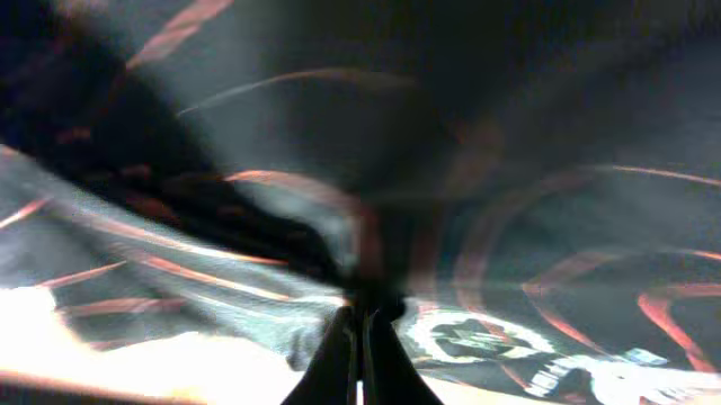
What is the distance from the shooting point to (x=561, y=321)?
106 millimetres

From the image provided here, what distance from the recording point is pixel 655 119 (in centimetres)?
6.3

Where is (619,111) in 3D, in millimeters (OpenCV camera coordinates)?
(45, -15, 63)

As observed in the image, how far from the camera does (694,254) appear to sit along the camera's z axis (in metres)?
0.08

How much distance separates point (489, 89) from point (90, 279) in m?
0.14

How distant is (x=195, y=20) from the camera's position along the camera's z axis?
61mm

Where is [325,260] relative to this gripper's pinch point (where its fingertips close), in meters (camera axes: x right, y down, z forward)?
(-0.009, -0.019, 0.005)

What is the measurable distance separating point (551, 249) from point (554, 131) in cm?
3.3

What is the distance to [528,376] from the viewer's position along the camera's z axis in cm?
13.3

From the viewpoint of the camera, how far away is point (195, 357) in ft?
0.56

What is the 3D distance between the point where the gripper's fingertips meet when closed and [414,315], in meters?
0.03

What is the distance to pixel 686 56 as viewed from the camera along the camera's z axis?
0.06 m

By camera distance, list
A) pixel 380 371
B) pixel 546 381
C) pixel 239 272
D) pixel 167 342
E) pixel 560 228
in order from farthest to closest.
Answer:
pixel 167 342, pixel 546 381, pixel 239 272, pixel 560 228, pixel 380 371

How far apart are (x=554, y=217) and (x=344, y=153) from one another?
0.05 m

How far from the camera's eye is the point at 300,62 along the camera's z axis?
0.209 feet

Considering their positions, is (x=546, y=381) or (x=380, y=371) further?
(x=546, y=381)

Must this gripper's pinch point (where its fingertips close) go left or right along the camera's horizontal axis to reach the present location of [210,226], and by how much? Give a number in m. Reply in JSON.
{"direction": "left", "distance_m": 0.038}

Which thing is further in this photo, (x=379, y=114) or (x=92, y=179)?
(x=92, y=179)

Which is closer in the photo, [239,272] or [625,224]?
[625,224]

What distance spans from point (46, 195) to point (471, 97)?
0.359 ft

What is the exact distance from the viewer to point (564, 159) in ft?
0.23

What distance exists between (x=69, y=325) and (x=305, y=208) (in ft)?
0.48

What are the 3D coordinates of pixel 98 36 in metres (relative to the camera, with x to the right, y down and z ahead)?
(-0.046, -0.030, 0.065)

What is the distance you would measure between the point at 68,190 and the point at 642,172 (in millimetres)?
133

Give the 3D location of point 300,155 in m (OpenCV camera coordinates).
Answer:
(-0.012, -0.010, 0.077)

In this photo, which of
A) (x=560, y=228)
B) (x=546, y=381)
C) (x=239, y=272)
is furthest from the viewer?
(x=546, y=381)

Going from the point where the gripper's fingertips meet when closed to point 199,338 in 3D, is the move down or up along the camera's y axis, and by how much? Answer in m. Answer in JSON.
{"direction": "down", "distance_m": 0.022}
